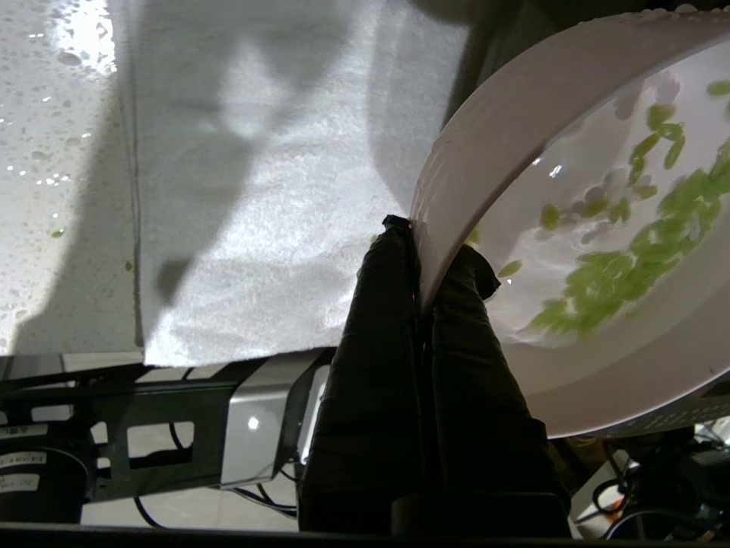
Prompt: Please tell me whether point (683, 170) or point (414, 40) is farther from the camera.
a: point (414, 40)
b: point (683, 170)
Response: a

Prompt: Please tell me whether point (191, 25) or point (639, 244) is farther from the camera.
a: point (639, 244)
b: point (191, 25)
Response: b

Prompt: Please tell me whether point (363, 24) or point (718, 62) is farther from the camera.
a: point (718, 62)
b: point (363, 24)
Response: b

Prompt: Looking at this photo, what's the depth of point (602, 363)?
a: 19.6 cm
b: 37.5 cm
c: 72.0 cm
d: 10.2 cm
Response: a

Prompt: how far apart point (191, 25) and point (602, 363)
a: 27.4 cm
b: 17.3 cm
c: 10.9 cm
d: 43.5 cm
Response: a

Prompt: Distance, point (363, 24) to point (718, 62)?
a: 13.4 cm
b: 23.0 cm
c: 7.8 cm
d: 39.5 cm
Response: b

